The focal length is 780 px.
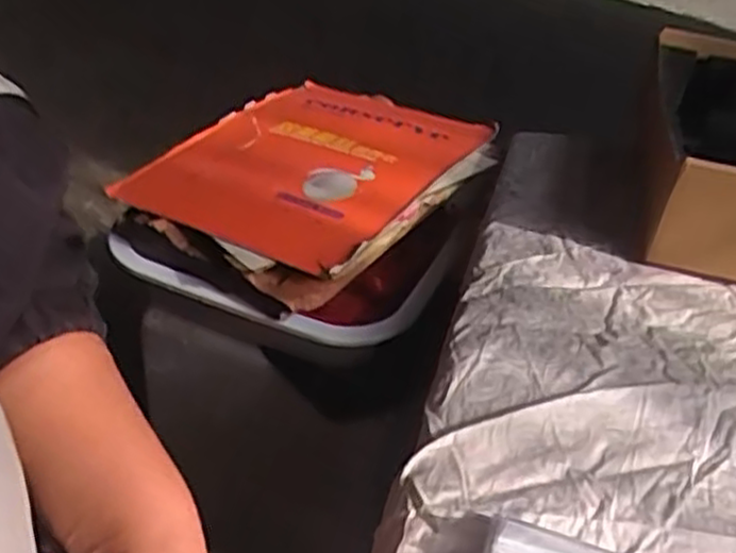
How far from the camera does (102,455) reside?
0.318 metres

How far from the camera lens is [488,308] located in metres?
0.545

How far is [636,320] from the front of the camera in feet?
1.779

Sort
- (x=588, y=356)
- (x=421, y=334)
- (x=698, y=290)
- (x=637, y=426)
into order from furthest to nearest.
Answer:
(x=421, y=334) → (x=698, y=290) → (x=588, y=356) → (x=637, y=426)

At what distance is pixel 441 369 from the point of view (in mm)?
507

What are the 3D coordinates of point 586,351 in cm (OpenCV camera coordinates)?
(14.3, 4.9, 50.7)

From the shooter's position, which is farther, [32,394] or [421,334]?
[421,334]

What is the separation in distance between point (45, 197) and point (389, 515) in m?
0.239

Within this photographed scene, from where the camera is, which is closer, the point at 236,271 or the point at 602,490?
the point at 602,490

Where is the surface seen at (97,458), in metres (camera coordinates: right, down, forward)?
(-0.110, 0.074, 0.316)

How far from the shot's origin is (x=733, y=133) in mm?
745

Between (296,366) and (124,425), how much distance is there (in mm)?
351

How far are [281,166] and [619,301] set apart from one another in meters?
0.320

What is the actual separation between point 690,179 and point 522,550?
1.032 ft

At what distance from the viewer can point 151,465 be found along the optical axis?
328 mm

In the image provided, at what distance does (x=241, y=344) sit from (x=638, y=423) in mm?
364

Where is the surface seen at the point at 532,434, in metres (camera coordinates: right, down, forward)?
(0.095, 0.091, 0.448)

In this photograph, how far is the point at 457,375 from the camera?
0.491m

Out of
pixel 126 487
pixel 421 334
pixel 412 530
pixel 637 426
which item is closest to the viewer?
pixel 126 487

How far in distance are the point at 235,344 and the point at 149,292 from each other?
0.100 m

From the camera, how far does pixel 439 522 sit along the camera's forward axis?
39.9 centimetres

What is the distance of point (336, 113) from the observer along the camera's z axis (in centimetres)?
82.9
